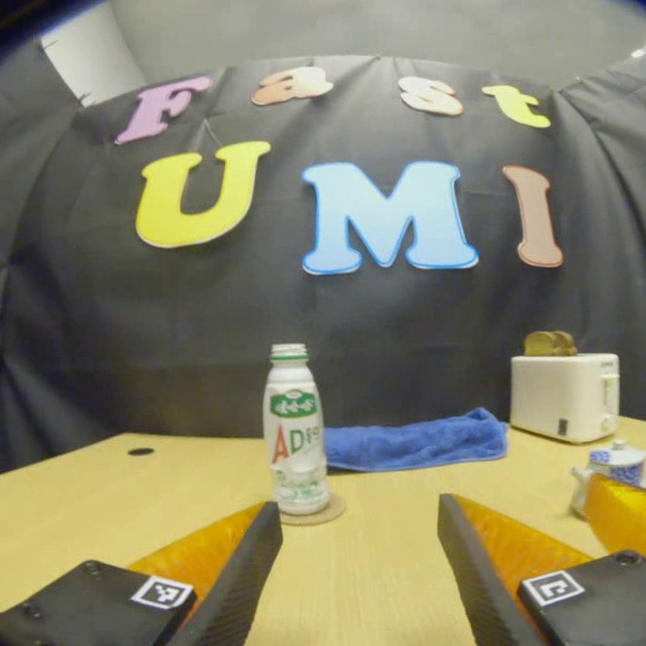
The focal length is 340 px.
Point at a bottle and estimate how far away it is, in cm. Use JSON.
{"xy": [295, 451], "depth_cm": 32.8}
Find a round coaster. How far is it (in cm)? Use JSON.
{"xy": [333, 510], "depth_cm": 34.3}
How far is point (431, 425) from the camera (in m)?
0.56
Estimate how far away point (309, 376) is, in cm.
34.9
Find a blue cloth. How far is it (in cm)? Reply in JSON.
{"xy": [466, 437], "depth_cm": 52.3}
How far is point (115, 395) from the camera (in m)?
0.64
